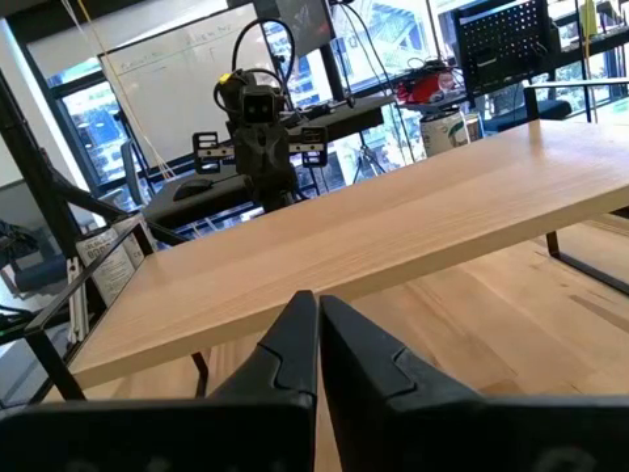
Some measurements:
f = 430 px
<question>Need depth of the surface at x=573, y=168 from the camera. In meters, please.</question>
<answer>0.279 m</answer>
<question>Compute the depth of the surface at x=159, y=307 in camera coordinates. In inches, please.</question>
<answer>10.8 in</answer>
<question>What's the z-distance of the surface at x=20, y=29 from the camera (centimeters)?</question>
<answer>317.8 cm</answer>
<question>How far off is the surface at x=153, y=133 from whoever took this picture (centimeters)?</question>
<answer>324.9 cm</answer>
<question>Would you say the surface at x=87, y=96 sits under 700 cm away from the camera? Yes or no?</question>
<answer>yes</answer>
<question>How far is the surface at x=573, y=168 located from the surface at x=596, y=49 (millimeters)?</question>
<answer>2635 mm</answer>
